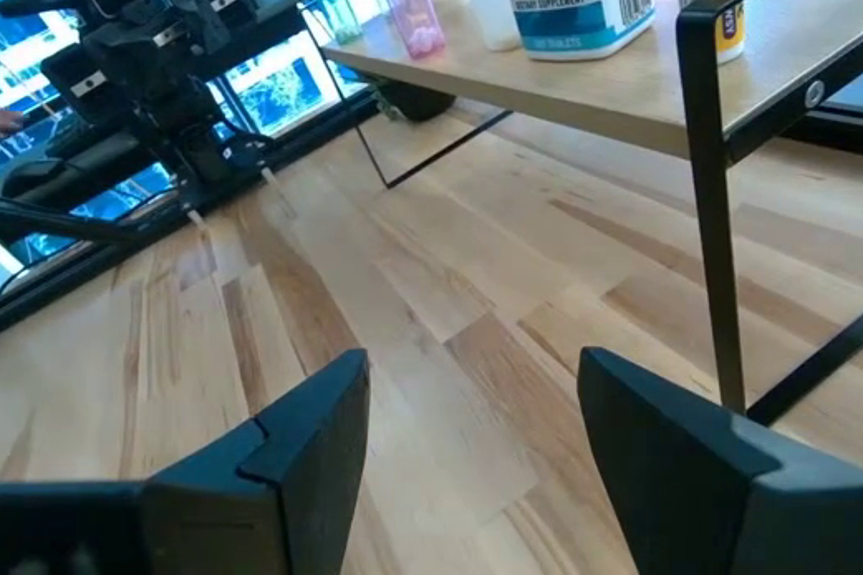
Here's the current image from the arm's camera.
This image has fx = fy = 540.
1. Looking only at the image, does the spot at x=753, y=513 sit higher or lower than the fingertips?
The spot at x=753, y=513 is lower in the image.
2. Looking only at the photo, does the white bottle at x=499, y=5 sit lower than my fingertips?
No.
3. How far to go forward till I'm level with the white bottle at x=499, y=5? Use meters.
It's 0.189 m.
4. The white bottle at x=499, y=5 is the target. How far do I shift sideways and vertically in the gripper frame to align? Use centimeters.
Go 2.2 cm to the right and 8.8 cm up.
